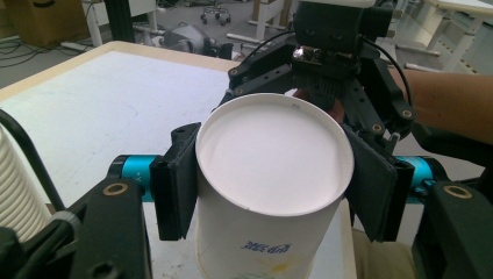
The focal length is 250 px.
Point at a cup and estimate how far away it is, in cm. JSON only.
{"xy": [272, 148], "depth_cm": 9.5}
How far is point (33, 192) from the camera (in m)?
0.18
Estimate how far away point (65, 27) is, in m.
2.10
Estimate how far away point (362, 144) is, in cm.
9.0
